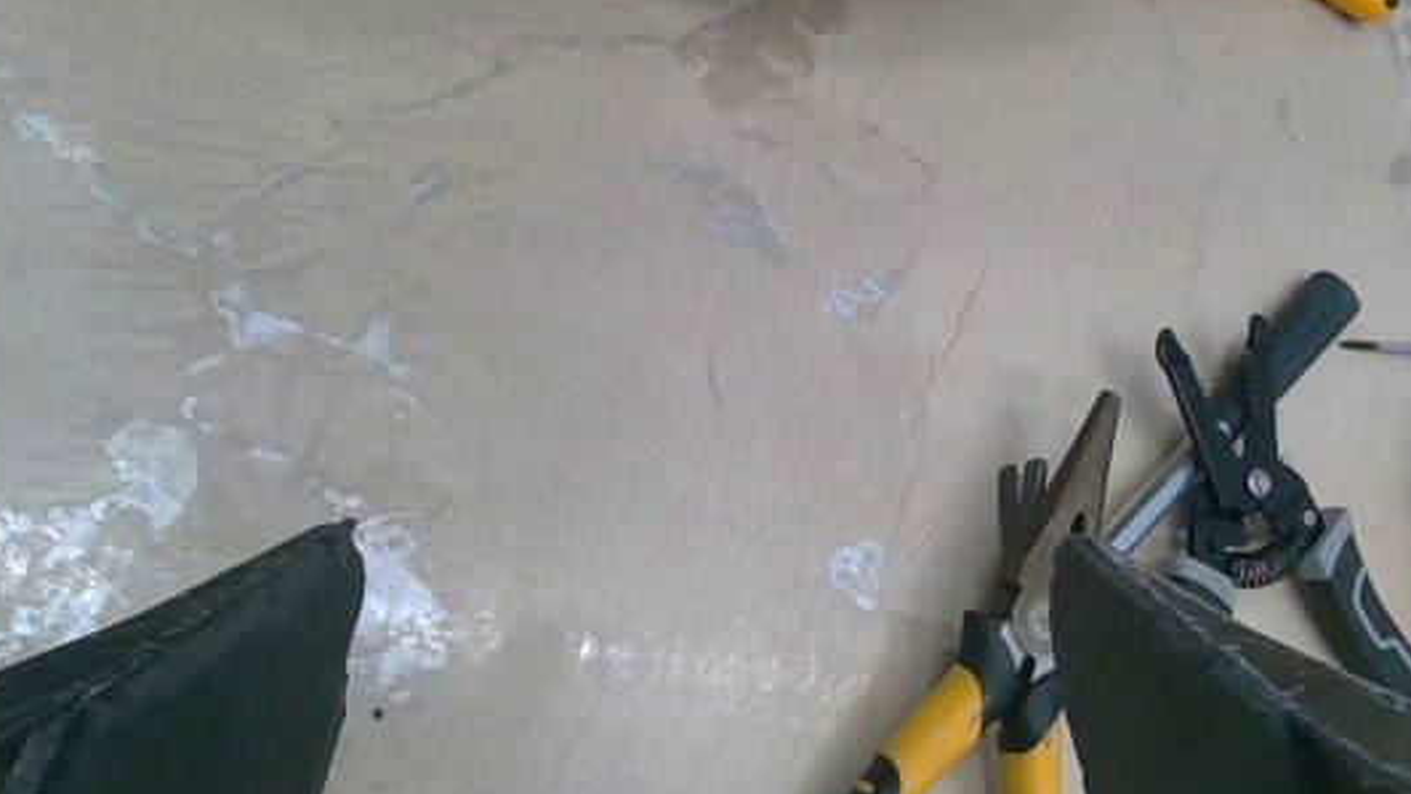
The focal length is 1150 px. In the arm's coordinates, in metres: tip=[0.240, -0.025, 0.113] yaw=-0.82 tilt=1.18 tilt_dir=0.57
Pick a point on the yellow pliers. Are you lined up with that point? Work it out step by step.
Yellow pliers: pixel (911, 763)
Spot straight below the gripper: (520, 615)
Error right in the picture ≈ 0.085 m
Error up in the picture ≈ -0.030 m
Picture right, in the arm's axes = (cos(yaw), sin(yaw)) = (cos(-0.82), sin(-0.82)) = (0.682, -0.731)
Picture up, in the arm's axes = (-sin(yaw), cos(yaw)) = (0.731, 0.682)
Move = error right × picture right + error up × picture up = 0.085 × (0.682, -0.731) + (-0.030) × (0.731, 0.682) = (0.036, -0.083) m
New position = tip + move = (0.240, -0.025) + (0.036, -0.083) = (0.276, -0.108) m
Length of the move = √(0.036² + (-0.083)²) = 0.090 m
Lined up (within 0.02 m)? 0.090 ≥ 0.02, so no
